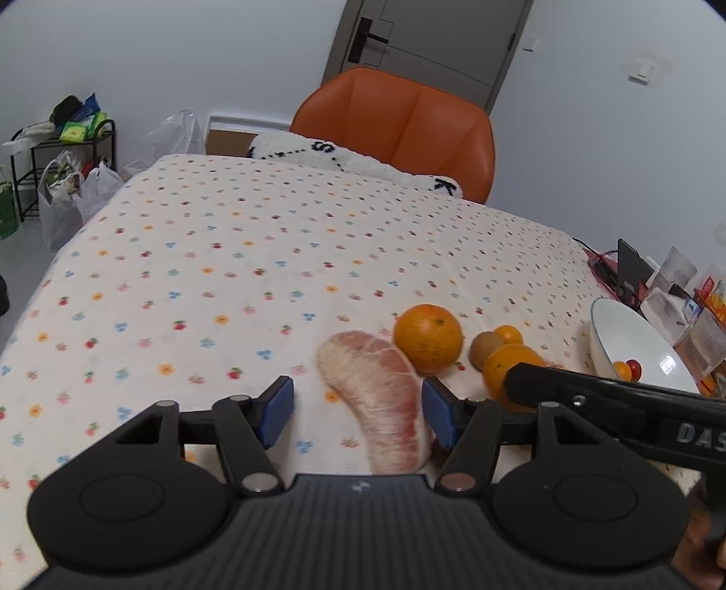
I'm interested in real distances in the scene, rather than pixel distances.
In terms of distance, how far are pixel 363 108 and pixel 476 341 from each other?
69.5 cm

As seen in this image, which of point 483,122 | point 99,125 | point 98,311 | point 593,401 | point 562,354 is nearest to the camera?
point 593,401

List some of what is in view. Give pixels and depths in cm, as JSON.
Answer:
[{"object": "phone", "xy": [635, 272], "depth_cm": 42.9}, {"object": "white cushion", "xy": [354, 158], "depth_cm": 67.8}, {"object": "orange chair", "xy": [399, 131], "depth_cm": 73.8}, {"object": "bowl", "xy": [626, 326], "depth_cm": 29.9}]

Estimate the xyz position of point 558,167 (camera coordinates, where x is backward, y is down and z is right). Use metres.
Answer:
(-1.116, -0.549, 0.799)

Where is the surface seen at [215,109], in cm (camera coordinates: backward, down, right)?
(-129.9, -91.5, -68.2)

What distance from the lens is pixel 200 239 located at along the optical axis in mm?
243

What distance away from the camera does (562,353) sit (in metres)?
0.265

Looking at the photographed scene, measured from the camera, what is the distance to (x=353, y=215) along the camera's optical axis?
34.3 cm

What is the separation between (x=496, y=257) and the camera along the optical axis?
0.373 metres

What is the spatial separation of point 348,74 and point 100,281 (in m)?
0.761

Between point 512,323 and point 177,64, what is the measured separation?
1.685 metres

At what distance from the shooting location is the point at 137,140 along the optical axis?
4.164ft

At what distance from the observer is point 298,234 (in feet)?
0.939

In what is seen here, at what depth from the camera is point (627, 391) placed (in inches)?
3.53

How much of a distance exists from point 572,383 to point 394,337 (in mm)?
109

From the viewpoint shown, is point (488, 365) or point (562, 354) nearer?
point (488, 365)

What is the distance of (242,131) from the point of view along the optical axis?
1339mm

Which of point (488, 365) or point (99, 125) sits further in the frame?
point (99, 125)
